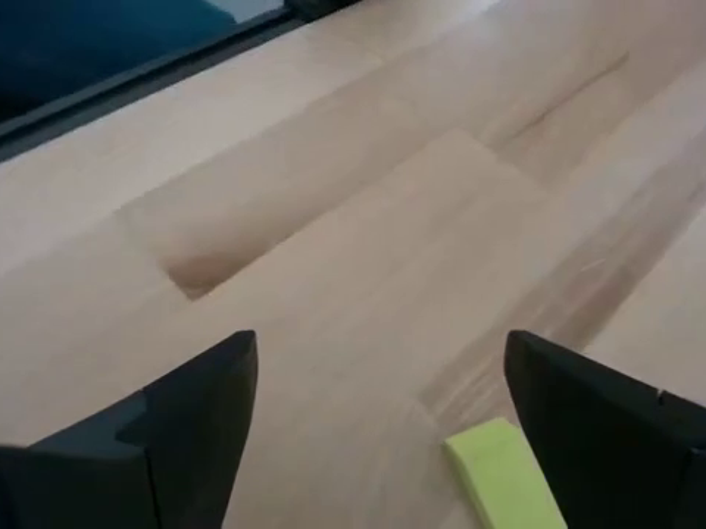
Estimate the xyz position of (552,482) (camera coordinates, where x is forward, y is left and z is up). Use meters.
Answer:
(0.090, -0.037, -0.041)

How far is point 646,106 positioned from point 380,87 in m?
0.125

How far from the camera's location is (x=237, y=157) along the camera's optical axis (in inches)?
7.14

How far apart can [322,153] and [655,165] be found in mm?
140

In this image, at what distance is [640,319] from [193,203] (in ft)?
0.523

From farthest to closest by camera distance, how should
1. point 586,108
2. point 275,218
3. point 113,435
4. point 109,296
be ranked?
point 586,108
point 275,218
point 109,296
point 113,435

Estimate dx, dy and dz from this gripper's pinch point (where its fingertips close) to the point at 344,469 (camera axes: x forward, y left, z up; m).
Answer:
(0.019, 0.008, -0.036)

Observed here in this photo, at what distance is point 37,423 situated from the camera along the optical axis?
12.4 centimetres

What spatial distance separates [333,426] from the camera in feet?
0.437

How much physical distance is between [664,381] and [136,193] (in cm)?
18.7

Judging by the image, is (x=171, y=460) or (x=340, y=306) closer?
(x=171, y=460)

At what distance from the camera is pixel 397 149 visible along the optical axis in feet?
0.633

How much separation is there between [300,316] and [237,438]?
6.2 cm

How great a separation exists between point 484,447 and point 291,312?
0.068 meters

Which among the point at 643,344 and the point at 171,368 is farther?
the point at 643,344

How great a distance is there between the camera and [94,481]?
4.7cm

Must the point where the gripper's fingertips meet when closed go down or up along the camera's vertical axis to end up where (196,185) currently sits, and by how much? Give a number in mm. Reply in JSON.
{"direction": "up", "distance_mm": 48}

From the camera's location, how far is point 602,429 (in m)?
0.075

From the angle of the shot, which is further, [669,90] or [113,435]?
[669,90]

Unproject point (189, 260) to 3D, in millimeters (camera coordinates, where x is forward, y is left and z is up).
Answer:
(156, 55, 1)

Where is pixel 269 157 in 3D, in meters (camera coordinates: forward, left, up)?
(0.183, 0.032, 0.041)

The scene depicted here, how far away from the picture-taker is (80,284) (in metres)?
0.147

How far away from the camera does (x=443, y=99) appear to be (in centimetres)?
21.2

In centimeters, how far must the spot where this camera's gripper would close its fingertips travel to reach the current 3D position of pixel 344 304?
4.6

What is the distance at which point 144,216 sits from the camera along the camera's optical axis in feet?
0.535

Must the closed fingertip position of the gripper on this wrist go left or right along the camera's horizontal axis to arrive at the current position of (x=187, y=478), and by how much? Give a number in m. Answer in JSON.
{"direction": "left", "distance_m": 0.031}

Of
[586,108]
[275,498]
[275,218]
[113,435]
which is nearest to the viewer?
[113,435]
